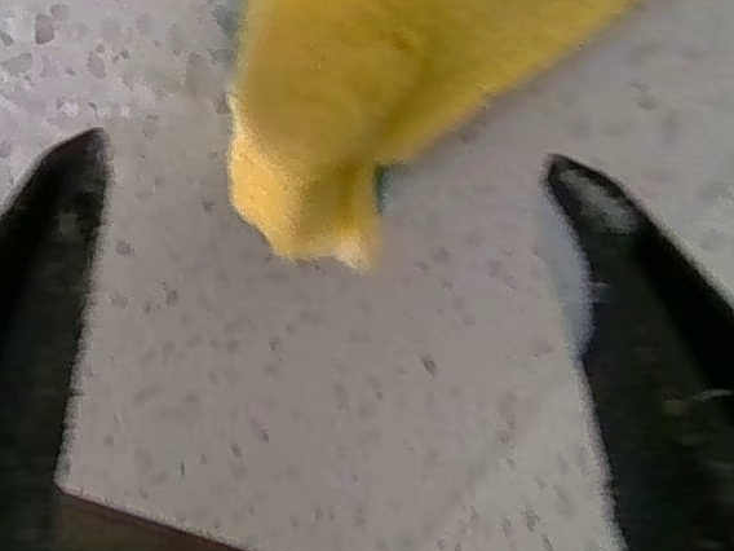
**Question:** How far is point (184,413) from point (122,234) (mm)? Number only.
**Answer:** 42

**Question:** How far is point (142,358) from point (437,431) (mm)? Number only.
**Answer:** 69

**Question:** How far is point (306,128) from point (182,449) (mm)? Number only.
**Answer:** 78

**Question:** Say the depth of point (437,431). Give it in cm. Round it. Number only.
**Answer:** 19

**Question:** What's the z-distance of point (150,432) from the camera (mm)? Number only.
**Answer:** 164

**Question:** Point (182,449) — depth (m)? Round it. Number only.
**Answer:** 0.17

